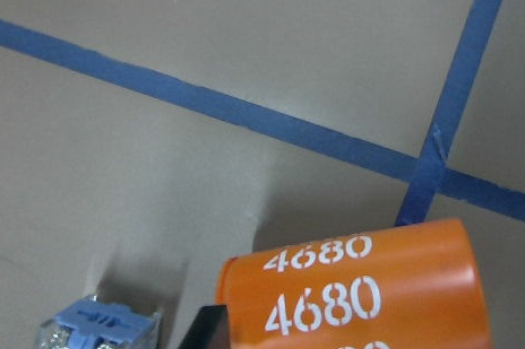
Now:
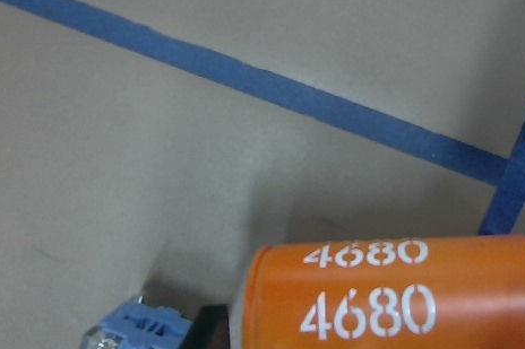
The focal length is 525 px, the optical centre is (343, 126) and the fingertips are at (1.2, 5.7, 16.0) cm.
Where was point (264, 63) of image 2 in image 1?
[201, 81]
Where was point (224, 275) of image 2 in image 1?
[171, 273]
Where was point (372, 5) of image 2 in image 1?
[295, 27]
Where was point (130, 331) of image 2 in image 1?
[82, 323]
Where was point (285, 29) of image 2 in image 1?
[219, 51]
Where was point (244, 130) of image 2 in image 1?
[185, 141]
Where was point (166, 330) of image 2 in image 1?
[116, 322]
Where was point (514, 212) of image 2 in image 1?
[425, 205]
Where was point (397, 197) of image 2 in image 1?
[324, 196]
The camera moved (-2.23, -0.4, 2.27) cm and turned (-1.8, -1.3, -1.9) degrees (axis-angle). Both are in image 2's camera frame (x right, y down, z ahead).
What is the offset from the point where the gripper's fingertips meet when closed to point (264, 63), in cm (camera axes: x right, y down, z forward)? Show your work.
Match in image 1: (201, 81)
Lens distortion: small
Corrected for the turn = (201, 81) rotated by (1.8, 1.3, 1.9) degrees = (215, 60)
Disparity in x = 215 - 264 = -49 px
Pixels from centre = 215 - 343 = -128 px
Depth = (focal length · move right - pixels from centre · move ahead) / disparity = (525 · (-2.23) - (-128) · 2.27) / (-49) = (-1170.75 - (-290.56)) / (-49) = -880.19 / (-49) = 18.0 cm
Right of the camera = (x - centre x) · depth / focal length = (264 - 343) · 18.0 / 525 = -2.7 cm
Down from the camera = (y - centre y) · depth / focal length = (63 - 126) · 18.0 / 525 = -2.2 cm
From the fingertips = (right, down, depth) - fingertips = (-2.7, -2.2, 18.0) - (1.2, 5.7, 16.0) = (-3.9, -7.9, 2.0) cm
Between the fingers? no
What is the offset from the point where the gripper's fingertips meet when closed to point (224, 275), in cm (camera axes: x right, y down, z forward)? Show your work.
Match in image 1: (171, 273)
Lens distortion: small
Corrected for the turn = (171, 273) rotated by (1.8, 1.3, 1.9) degrees = (181, 249)
Disparity in x = 181 - 224 = -43 px
Pixels from centre = 181 - 343 = -162 px
Depth = (focal length · move right - pixels from centre · move ahead) / disparity = (525 · (-2.23) - (-162) · 2.27) / (-43) = (-1170.75 - (-367.74)) / (-43) = -803.01 / (-43) = 18.7 cm
Right of the camera = (x - centre x) · depth / focal length = (224 - 343) · 18.7 / 525 = -4.2 cm
Down from the camera = (y - centre y) · depth / focal length = (275 - 126) · 18.7 / 525 = 5.3 cm
From the fingertips = (right, down, depth) - fingertips = (-4.2, 5.3, 18.7) - (1.2, 5.7, 16.0) = (-5.4, -0.4, 2.7) cm
Between the fingers? no
